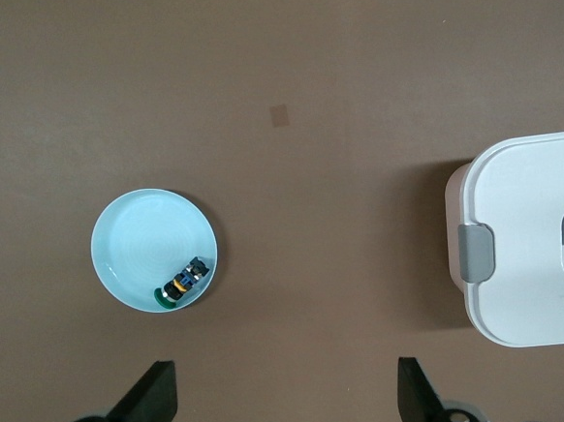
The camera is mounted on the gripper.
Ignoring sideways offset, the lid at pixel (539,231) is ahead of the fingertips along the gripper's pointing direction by 0.246 meters.
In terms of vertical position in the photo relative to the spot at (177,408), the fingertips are further up.
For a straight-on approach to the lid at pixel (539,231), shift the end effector 0.256 meters to the right and 0.032 meters up.
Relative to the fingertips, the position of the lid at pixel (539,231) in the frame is higher.
